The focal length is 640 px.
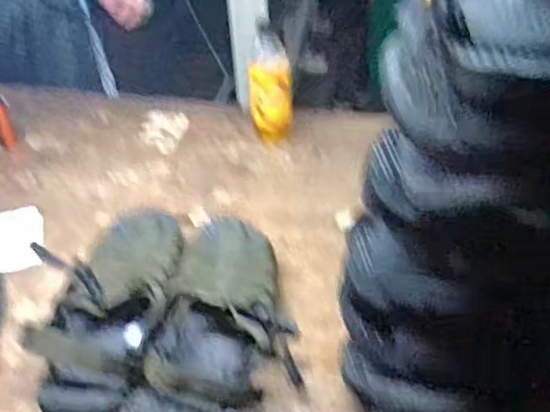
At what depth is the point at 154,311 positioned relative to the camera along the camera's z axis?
633 millimetres

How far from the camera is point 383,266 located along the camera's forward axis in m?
0.54

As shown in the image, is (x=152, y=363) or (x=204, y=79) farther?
(x=204, y=79)

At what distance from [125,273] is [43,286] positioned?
125mm

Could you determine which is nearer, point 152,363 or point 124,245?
point 152,363

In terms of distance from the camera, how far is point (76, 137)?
3.378ft

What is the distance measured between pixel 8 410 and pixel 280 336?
27.9cm

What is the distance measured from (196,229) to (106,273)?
12.5cm

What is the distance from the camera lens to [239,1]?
5.149 ft

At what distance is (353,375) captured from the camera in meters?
0.59

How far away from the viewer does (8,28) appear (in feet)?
3.88

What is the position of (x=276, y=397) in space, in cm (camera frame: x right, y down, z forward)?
(0.1, 18.9, 63.2)

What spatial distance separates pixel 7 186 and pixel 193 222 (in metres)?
0.33

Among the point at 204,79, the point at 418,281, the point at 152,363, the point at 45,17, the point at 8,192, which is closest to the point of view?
the point at 418,281

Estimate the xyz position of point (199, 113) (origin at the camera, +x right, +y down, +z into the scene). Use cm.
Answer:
(-12.2, -14.9, 104.4)

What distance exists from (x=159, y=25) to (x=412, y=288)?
1205 mm

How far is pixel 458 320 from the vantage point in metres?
0.56

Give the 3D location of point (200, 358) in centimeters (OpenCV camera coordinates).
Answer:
(-7.5, 15.4, 64.6)

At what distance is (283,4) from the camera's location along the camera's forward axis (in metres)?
1.78

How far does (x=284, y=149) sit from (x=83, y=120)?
35.4 cm

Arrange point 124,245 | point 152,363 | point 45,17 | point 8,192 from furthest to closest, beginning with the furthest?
point 45,17 > point 8,192 > point 124,245 > point 152,363

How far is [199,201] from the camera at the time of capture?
865mm
